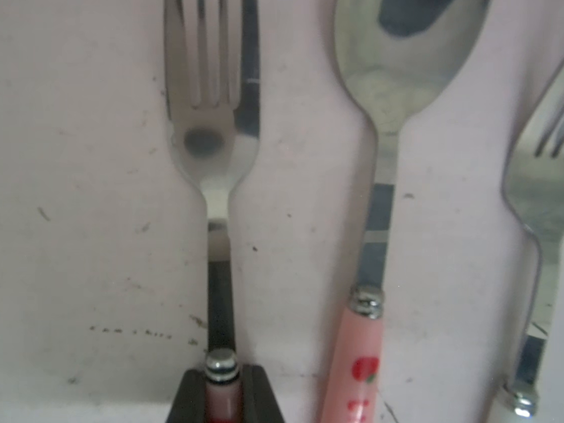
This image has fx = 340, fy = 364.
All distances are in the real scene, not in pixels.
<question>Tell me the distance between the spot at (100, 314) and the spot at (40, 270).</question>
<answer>Estimated: 19 mm.</answer>
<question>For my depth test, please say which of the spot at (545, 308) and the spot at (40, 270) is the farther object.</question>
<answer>Farther: the spot at (545, 308)</answer>
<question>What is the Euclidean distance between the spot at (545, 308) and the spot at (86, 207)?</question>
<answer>128 mm</answer>
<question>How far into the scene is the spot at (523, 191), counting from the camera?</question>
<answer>About 104 mm.</answer>
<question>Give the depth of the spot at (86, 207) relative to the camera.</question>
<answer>That's 80 mm.</answer>
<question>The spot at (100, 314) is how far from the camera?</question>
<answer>Roughly 86 mm.</answer>
